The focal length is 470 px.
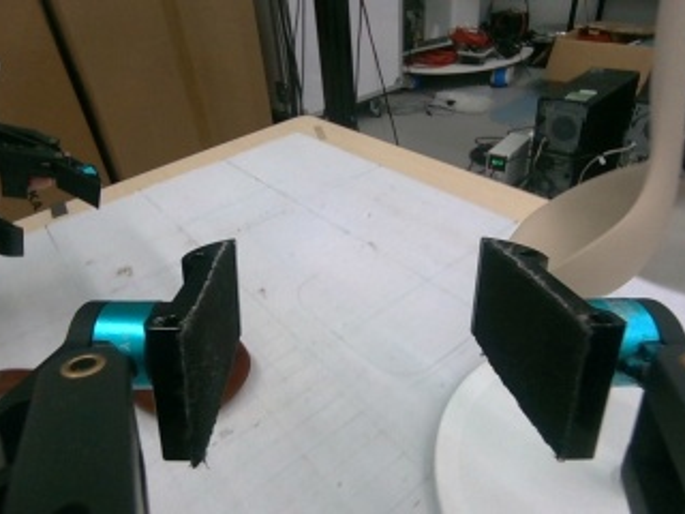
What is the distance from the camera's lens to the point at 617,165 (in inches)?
63.19

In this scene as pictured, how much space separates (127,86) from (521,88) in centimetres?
213.3

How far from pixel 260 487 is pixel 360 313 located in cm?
15.9

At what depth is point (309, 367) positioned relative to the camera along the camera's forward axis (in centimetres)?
34.5

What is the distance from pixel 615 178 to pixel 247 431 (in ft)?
0.833

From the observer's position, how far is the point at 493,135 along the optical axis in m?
2.265

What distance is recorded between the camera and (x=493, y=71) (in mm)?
2790

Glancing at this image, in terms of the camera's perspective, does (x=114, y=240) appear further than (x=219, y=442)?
Yes

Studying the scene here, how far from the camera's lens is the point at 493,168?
1.763 m

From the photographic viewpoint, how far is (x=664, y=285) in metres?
0.354

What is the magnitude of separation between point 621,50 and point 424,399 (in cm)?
247.2

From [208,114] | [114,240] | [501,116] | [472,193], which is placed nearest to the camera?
[114,240]

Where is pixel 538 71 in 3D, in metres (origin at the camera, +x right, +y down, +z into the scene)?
(1.199, -1.142, 2.940)

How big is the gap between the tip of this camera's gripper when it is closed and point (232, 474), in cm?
22.2

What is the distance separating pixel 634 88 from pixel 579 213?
5.862 feet

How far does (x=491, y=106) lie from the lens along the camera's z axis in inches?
100.68

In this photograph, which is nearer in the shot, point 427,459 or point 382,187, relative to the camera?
point 427,459

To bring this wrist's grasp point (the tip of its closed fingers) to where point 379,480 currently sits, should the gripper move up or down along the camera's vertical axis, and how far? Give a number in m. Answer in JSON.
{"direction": "down", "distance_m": 0.124}

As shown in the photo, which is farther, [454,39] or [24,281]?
[454,39]

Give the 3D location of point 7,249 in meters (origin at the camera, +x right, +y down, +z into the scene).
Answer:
(-0.208, -0.005, 0.274)

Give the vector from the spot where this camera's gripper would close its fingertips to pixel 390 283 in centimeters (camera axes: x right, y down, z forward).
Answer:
(4.0, 1.7, 30.2)

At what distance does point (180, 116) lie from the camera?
1.901 meters

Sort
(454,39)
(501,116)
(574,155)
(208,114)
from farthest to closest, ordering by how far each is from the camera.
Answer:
(454,39) → (501,116) → (208,114) → (574,155)

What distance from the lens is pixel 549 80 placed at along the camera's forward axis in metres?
2.557

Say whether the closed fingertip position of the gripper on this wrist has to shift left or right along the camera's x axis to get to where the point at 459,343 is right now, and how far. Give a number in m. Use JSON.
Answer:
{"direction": "right", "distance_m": 0.085}

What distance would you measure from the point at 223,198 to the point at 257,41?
1687mm

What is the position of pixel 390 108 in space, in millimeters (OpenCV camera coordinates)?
(268, -849, 2676)
